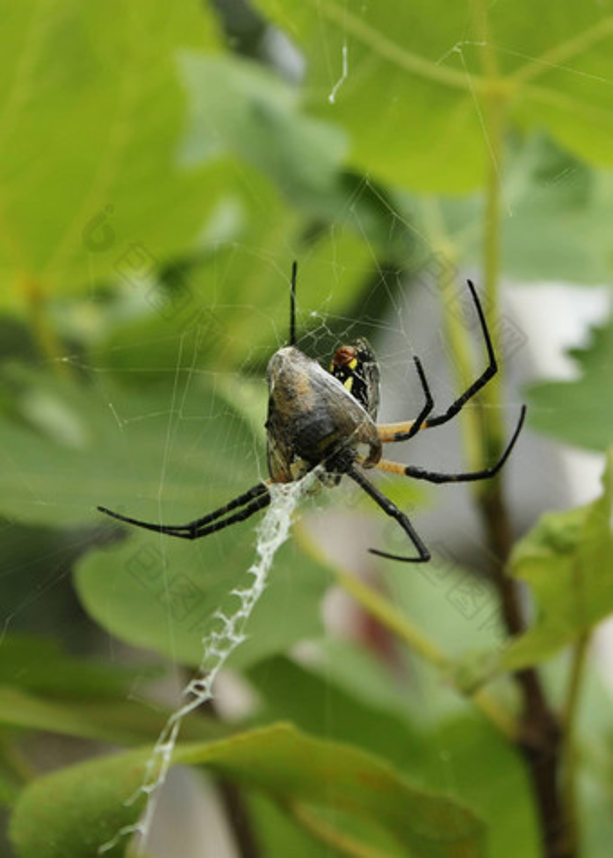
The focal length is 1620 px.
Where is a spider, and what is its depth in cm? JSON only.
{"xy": [339, 431], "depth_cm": 26.8}
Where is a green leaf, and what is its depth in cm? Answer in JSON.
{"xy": [197, 592], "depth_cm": 27.3}
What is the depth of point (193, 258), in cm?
31.4
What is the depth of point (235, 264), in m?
0.309
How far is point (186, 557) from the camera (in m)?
0.268
